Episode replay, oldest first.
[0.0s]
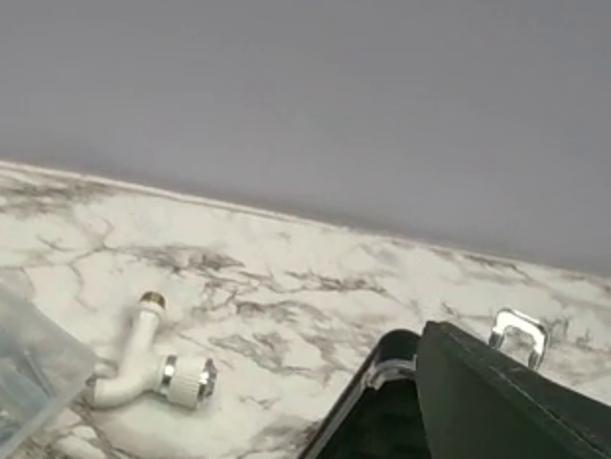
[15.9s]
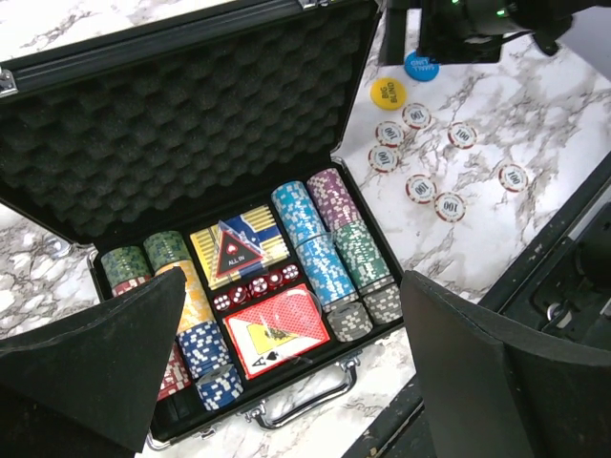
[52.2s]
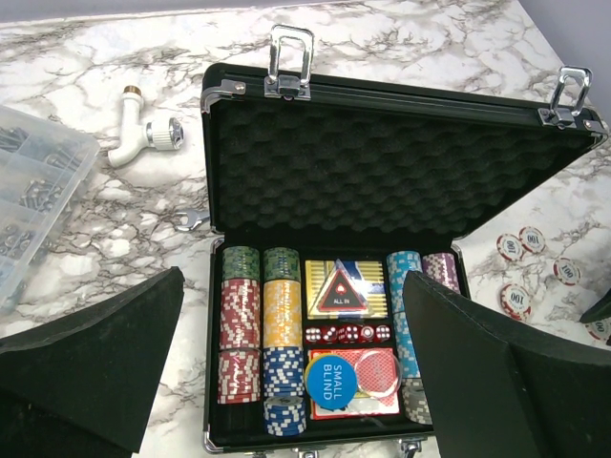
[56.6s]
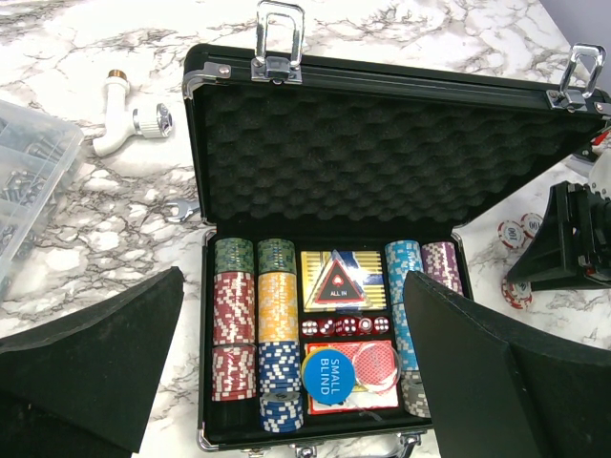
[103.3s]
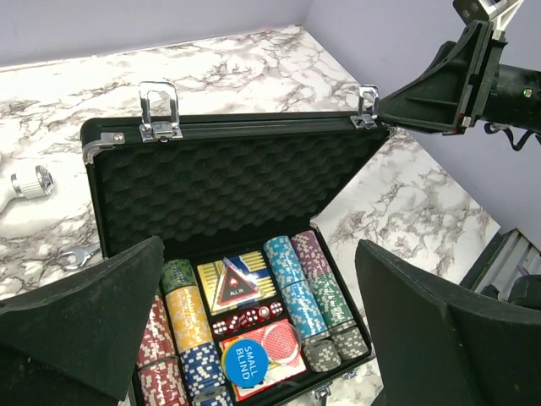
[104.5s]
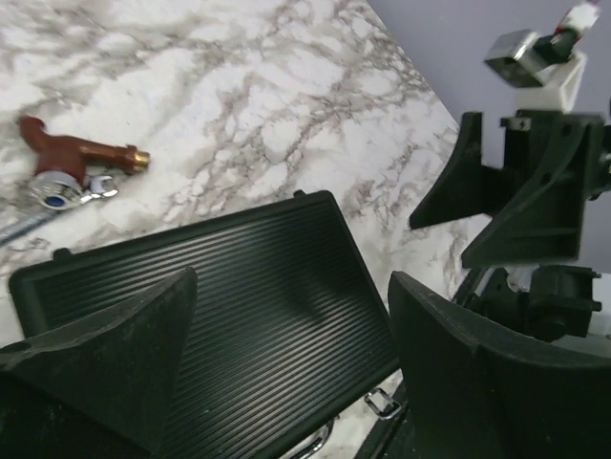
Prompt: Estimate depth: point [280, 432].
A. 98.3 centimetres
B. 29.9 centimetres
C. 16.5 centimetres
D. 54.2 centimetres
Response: B

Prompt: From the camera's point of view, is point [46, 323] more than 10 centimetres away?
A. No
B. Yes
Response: B

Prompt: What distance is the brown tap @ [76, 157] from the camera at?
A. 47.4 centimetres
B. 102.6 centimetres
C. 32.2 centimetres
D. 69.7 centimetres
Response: C

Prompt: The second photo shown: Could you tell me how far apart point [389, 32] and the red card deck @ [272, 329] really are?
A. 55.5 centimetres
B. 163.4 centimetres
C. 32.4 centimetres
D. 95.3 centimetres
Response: C

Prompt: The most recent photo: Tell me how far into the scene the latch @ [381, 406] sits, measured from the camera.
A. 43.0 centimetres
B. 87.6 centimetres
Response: A

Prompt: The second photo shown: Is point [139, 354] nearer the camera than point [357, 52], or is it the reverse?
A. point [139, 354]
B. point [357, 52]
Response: A

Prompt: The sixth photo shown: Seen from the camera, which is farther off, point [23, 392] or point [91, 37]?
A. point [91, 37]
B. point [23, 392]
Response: A

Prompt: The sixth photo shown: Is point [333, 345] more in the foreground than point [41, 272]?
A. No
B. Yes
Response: A

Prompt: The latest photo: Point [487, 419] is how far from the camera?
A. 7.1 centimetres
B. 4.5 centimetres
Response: A

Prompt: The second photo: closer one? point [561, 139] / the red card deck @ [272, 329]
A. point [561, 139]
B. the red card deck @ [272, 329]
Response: B

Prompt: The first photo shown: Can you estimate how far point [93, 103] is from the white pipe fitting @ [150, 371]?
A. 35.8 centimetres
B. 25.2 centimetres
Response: B

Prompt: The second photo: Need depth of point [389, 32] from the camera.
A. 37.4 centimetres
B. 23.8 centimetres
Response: A

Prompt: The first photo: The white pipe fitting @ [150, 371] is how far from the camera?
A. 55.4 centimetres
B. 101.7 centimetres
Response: A

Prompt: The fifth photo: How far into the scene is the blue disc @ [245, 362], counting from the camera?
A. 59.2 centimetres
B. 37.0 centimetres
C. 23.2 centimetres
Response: B

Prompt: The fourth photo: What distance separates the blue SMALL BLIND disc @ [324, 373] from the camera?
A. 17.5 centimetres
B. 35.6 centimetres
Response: B

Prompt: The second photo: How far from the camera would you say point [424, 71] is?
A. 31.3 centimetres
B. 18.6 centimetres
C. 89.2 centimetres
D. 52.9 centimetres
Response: D

